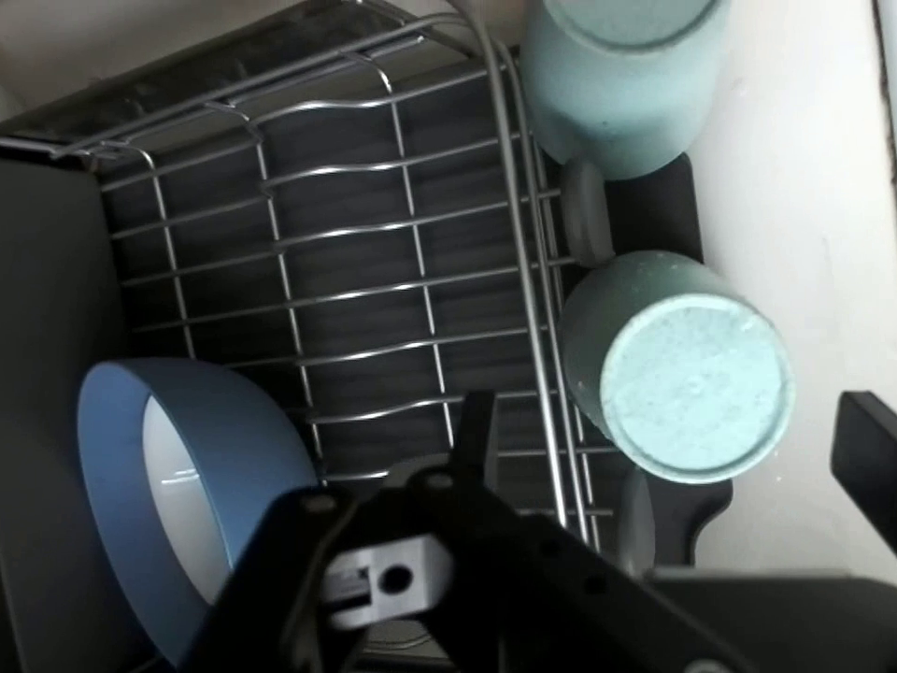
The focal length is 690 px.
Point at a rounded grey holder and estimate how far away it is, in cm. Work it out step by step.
Location: (585, 214)
Opposite edges: (576, 158), (593, 267)
Span in pixels = √((593 - 576)² + (267 - 158)²) = 110 px
Physical span ≈ 3.8 cm
Depth = focal length · physical span / span in pixels = 690 · 3.8 / 110 = 23.8 cm
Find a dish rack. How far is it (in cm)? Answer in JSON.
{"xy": [348, 197], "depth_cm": 36.5}
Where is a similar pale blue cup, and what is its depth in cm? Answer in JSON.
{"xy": [629, 93], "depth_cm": 20.8}
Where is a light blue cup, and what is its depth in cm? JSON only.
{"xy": [697, 388], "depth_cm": 19.1}
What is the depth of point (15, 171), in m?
0.378
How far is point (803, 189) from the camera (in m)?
0.322
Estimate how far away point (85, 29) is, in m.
0.482
